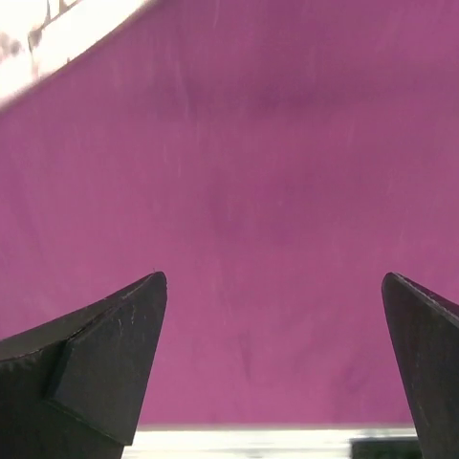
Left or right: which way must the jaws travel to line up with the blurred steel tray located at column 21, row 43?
left
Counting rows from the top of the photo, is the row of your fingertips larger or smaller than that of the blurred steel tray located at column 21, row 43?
larger
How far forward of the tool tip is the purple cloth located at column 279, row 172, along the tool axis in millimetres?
100 millimetres
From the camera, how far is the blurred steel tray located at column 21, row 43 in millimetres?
197 millimetres
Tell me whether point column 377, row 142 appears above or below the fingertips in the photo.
above
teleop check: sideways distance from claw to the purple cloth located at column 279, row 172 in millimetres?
3 millimetres right
